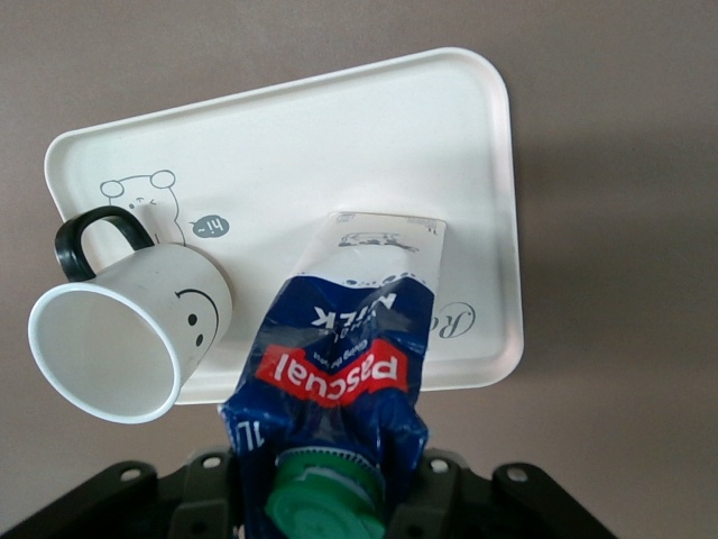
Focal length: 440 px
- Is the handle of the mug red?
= No, the handle is black.
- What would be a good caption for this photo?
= A gripper holds a Pascual milk carton over a white tray beside a mug with a smiley face.
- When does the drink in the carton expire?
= I can't tell, because no expiry date can be read in the photo.
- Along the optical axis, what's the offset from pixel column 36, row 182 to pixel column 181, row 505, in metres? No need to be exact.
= -0.21
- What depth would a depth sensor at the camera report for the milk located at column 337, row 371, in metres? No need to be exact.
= 0.13
